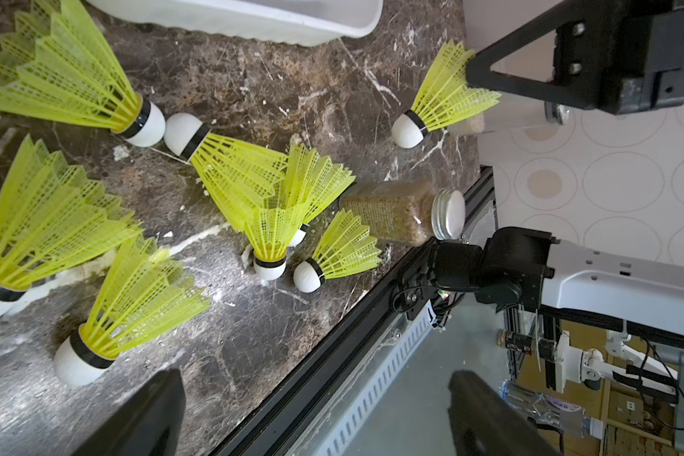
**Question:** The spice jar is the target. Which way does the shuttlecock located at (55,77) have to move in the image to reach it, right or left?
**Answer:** Right.

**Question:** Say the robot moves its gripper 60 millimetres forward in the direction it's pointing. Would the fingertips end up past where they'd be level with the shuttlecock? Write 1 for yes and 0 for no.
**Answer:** 0

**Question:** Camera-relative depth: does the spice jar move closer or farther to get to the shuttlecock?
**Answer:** Closer.

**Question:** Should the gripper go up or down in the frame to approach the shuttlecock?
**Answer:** Up.

